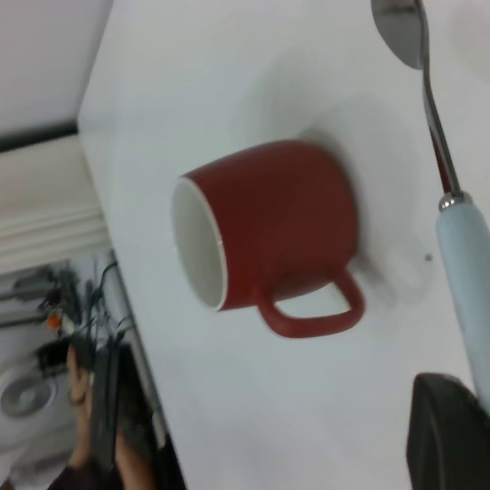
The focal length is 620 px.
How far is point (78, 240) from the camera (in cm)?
94.9
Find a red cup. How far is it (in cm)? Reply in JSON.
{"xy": [264, 216], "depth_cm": 32.4}
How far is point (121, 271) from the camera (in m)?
0.919
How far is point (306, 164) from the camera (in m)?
0.346
